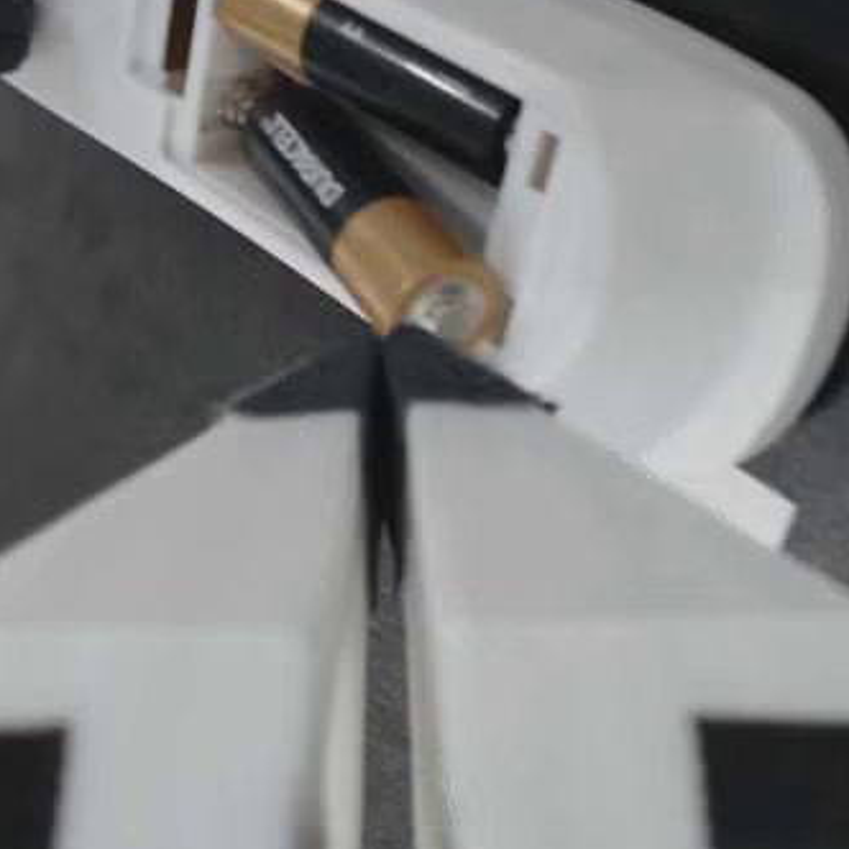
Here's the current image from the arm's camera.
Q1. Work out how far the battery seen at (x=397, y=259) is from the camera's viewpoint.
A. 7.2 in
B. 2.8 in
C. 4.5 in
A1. A

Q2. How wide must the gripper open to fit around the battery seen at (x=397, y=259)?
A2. 0.5 in

